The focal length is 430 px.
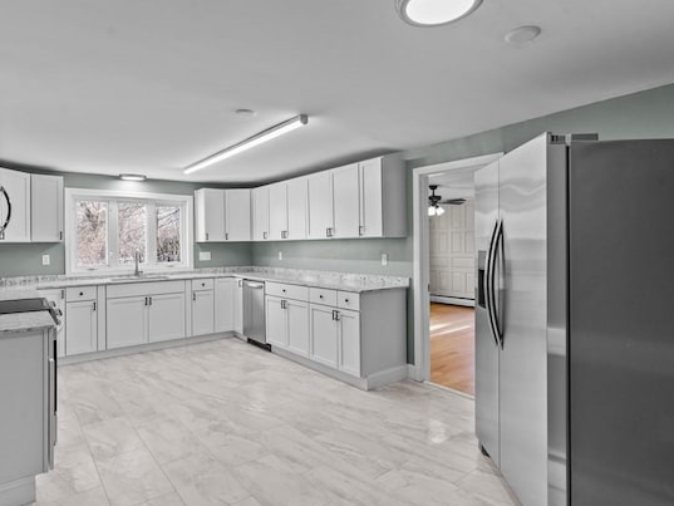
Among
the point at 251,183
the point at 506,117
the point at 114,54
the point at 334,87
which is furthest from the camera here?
the point at 251,183

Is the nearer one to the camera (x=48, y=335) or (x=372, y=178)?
(x=48, y=335)

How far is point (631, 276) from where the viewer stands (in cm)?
183

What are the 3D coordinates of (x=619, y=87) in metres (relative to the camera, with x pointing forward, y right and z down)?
(2.62, 1.68, -0.99)

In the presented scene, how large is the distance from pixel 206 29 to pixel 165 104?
1119mm

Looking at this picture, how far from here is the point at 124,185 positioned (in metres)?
5.60

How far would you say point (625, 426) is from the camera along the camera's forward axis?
183 cm

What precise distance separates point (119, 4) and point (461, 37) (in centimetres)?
145

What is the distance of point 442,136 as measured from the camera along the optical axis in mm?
3731

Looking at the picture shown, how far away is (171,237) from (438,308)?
18.0ft

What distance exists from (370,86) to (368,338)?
2.26 meters

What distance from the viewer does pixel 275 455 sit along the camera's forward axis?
8.79ft

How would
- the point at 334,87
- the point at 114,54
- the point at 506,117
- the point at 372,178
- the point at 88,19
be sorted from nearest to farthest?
the point at 88,19 → the point at 114,54 → the point at 334,87 → the point at 506,117 → the point at 372,178

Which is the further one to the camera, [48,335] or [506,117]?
[506,117]

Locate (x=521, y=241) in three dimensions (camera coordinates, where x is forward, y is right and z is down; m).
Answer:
(2.13, 0.90, -0.06)

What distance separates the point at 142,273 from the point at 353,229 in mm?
3160

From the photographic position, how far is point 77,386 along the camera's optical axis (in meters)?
3.94

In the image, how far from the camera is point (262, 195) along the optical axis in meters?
5.97

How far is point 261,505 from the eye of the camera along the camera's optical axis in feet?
7.12

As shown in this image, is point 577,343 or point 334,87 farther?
point 334,87

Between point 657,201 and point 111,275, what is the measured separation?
573 cm

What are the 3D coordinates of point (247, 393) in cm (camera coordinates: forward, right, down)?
(378, -80, 126)

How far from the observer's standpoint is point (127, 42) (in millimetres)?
1934
